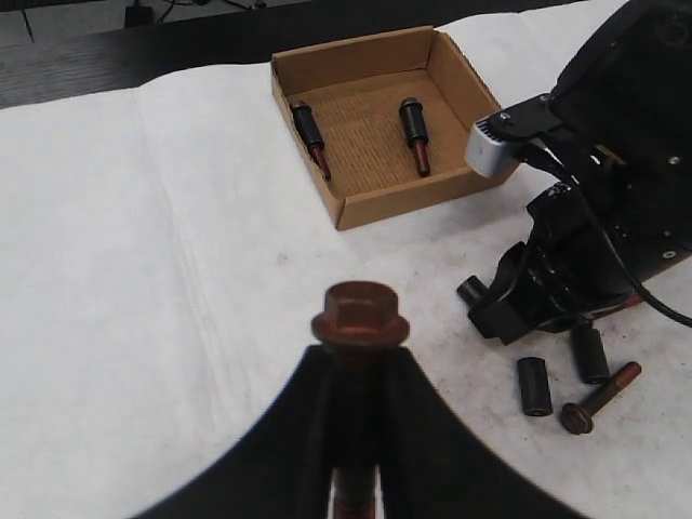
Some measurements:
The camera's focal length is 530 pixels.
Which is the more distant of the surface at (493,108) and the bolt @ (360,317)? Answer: The surface at (493,108).
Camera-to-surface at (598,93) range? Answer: Around 0.240 m.
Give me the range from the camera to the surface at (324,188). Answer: Around 0.383 m.
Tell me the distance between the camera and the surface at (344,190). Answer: Around 0.413 m.
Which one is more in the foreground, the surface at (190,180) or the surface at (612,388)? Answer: The surface at (612,388).
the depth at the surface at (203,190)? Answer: Around 0.396 m.
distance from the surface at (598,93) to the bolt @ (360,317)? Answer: Around 0.191 m.
